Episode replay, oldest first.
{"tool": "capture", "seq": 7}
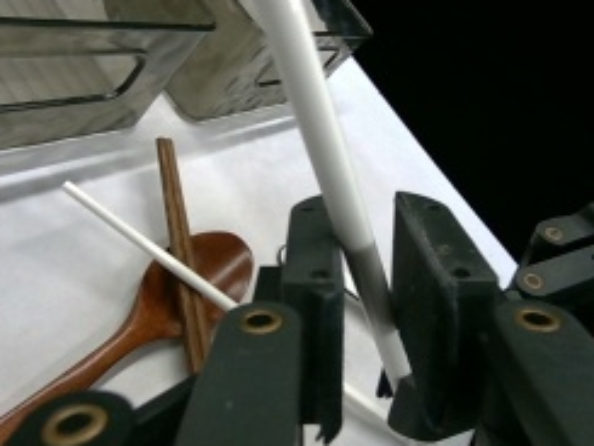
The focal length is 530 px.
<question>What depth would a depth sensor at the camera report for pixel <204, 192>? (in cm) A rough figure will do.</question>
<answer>It's about 29 centimeters away.</answer>
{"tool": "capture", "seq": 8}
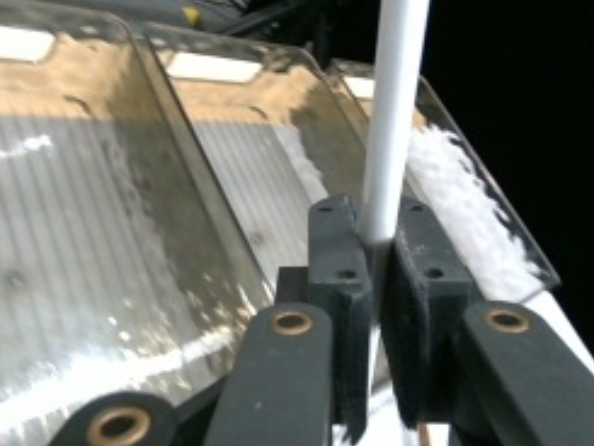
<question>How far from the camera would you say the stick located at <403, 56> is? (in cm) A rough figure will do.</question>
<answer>It's roughly 7 centimeters from the lens.</answer>
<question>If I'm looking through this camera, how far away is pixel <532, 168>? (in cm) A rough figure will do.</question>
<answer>Looks like 120 centimeters.</answer>
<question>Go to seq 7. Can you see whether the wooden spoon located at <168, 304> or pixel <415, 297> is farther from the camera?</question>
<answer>That would be the wooden spoon located at <168, 304>.</answer>
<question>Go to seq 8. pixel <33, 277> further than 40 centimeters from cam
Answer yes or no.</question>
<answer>No</answer>
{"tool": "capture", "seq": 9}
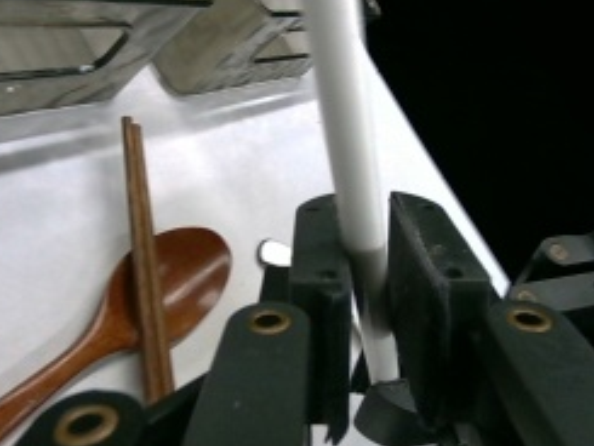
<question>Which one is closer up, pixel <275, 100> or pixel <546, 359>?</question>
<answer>Pixel <546, 359> is in front.</answer>
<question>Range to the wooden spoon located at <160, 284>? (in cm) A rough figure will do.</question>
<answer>It's 21 centimeters away.</answer>
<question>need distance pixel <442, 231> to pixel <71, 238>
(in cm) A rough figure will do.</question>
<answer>roughly 17 centimeters</answer>
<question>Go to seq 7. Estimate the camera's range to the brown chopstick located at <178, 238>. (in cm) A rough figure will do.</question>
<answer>About 24 centimeters from the camera.</answer>
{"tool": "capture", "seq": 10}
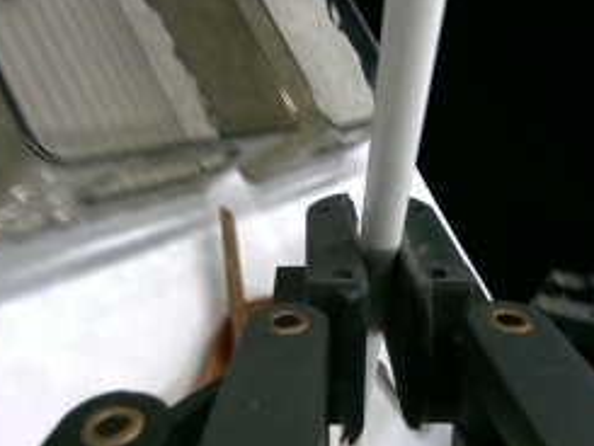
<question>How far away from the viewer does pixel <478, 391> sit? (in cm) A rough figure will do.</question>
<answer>The depth is 7 centimeters.</answer>
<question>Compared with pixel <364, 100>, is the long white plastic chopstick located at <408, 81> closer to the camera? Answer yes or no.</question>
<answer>Yes</answer>
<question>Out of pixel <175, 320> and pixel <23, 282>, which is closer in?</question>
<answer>Pixel <23, 282> is closest.</answer>
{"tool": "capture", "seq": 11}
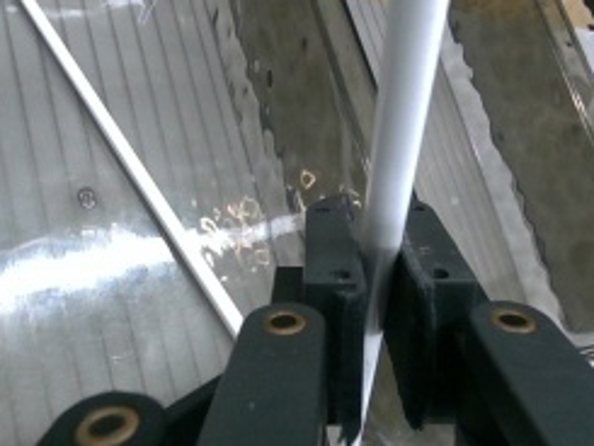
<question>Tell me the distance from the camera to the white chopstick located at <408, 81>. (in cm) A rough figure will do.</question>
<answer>It's 7 centimeters away.</answer>
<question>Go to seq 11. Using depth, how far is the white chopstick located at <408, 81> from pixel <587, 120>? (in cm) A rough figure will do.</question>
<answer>My estimate is 25 centimeters.</answer>
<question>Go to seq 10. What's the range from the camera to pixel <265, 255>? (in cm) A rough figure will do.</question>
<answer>I'd estimate 34 centimeters.</answer>
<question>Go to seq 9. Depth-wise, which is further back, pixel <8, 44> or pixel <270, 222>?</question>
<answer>Pixel <270, 222> lies farther out.</answer>
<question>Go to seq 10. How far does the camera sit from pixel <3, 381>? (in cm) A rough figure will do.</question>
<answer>Looks like 20 centimeters.</answer>
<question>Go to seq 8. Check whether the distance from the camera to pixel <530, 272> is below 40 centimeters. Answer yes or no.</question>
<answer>No</answer>
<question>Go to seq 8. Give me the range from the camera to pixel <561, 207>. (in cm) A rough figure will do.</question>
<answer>117 centimeters, roughly.</answer>
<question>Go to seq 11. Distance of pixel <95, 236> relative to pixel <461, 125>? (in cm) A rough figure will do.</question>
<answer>Roughly 24 centimeters in a straight line.</answer>
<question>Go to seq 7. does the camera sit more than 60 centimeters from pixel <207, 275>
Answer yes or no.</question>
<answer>No</answer>
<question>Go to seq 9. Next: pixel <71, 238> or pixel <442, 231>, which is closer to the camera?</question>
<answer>Pixel <442, 231> is nearer the lens.</answer>
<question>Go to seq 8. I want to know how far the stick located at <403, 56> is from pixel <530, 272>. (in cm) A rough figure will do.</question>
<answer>~49 centimeters</answer>
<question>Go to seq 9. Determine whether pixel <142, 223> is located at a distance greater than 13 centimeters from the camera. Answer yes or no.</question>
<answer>Yes</answer>
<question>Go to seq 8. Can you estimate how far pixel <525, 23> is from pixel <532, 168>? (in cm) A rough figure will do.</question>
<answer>I get 34 centimeters.</answer>
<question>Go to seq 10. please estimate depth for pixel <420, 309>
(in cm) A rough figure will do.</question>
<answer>Looks like 8 centimeters.</answer>
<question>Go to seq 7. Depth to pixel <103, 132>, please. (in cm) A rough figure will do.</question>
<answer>It's 26 centimeters away.</answer>
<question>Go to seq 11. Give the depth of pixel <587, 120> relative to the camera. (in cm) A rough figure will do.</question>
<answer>I'd estimate 28 centimeters.</answer>
